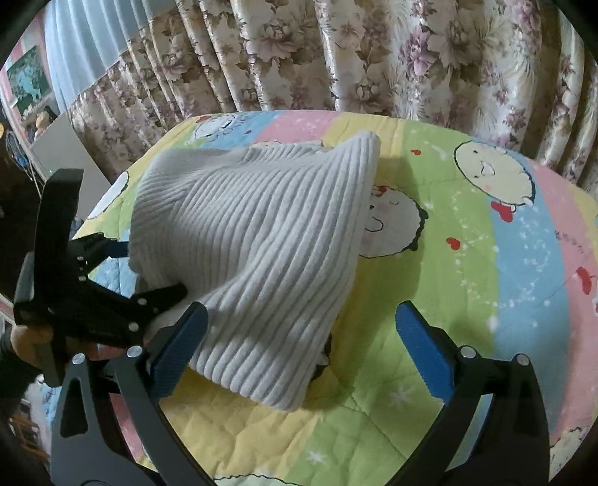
quilt (x, y) = <486, 232>
the spot at <379, 128> z distance from camera = 31.0 centimeters
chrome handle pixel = Chrome handle not found
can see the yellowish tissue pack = No
camera range to the floral curtain located at <374, 56> = 42.4 centimeters
